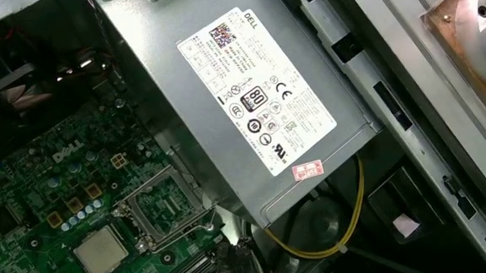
The cpu near [101, 251] and the power supply near [257, 80] are 7.6 in apart.
Width-wise, the cpu comes in at 1.3 in.
